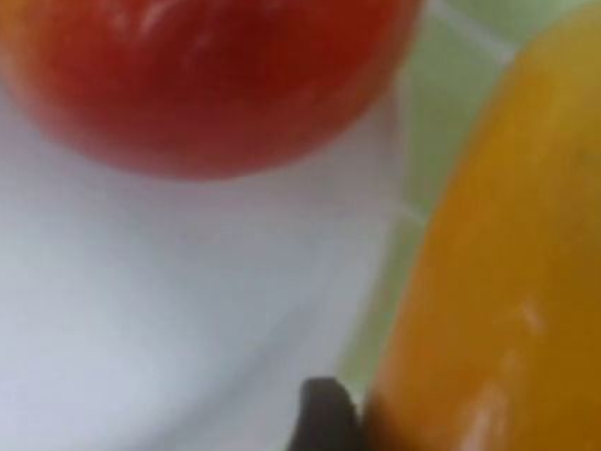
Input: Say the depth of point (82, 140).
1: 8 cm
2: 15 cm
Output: 2: 15 cm
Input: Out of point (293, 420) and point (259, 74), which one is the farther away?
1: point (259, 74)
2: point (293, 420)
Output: 2: point (293, 420)
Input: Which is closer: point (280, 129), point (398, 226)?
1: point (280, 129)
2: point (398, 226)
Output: 1: point (280, 129)
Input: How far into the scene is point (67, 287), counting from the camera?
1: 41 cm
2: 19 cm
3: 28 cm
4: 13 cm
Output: 2: 19 cm
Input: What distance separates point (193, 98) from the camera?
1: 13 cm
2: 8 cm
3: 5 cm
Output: 1: 13 cm
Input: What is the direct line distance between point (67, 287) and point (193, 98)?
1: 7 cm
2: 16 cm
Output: 1: 7 cm
